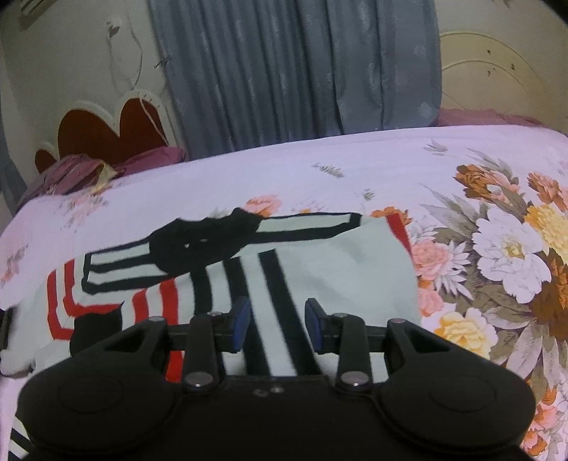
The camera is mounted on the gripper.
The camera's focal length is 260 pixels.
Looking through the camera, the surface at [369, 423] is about 4 cm away.
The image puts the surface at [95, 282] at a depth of 30 cm.
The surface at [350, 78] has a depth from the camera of 116 cm.
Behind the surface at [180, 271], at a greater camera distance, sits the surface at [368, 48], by 75 cm.
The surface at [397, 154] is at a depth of 42 cm.
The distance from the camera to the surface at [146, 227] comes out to 38 cm.
